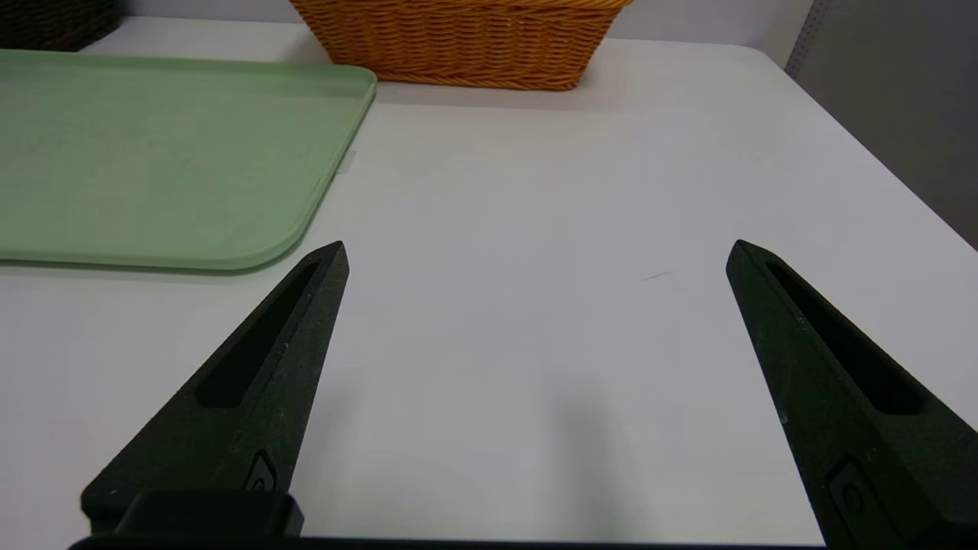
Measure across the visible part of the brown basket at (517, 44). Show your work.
Actual span ≈ 23.9 cm
Edges: (322, 45), (597, 45)
Span in pixels = 597 − 322 = 275 px
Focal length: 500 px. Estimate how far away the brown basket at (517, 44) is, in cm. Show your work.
Depth = focal length × actual span / span in pixels = 500 × 23.9 / 275 = 43.5 cm
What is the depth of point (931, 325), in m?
0.254
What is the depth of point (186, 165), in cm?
33.6
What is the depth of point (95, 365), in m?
0.218
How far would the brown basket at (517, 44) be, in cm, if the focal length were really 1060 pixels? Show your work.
Depth = focal length × actual span / span in pixels = 1060 × 23.9 / 275 = 92.1 cm
